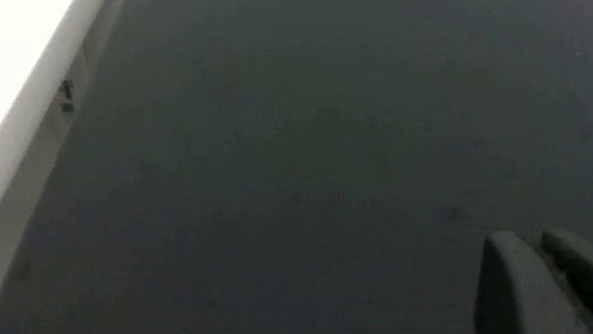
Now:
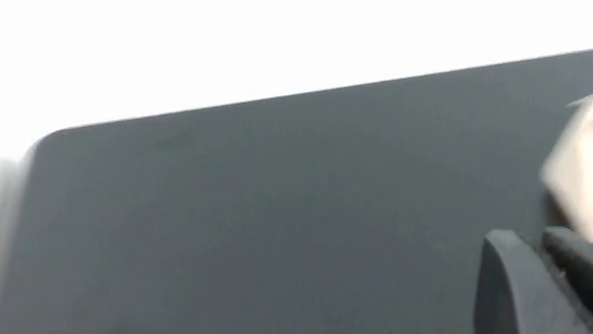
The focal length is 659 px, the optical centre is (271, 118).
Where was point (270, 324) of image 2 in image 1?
[408, 85]
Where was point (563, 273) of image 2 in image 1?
on the gripper
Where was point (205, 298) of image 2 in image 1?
[340, 55]
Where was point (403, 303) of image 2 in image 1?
[557, 91]
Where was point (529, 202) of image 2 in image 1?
out of view
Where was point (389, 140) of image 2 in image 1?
out of view
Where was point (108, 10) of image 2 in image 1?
out of view
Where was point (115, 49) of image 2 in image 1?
out of view
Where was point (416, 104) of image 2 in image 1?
out of view
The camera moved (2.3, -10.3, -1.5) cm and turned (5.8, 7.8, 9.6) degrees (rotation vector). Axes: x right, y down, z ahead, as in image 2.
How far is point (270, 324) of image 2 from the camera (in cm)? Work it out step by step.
Match in image 1: (408, 85)
Lens distortion: small
With the camera's turn undone = (408, 85) rotated by (-5.8, -7.8, -9.6) degrees = (315, 137)
Shift in y = 137 − 324 = -187 px
Pixels from centre = 137 − 118 = 19 px
Depth = (focal length × move down − pixels from centre × move ahead) / shift = (659 × (-10.3) − 19 × (-1.5)) / (-187) = (-6787.7 − (-28.5)) / (-187) = -6759.2 / (-187) = 36.1 cm
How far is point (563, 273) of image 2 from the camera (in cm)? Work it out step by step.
Match in image 1: it moves with the camera, so can't triangulate
Depth ≈ 9.5 cm
